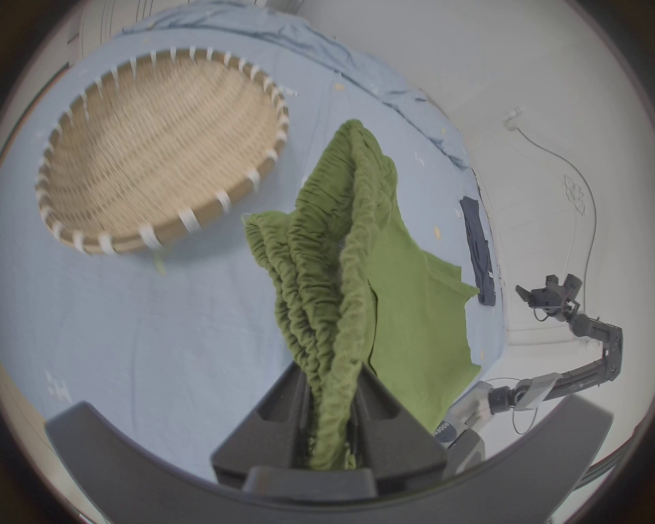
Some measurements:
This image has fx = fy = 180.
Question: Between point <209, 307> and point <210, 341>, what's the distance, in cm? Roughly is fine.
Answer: 3 cm.

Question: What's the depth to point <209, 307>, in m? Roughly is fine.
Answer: 0.15 m.

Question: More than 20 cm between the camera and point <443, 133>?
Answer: Yep.

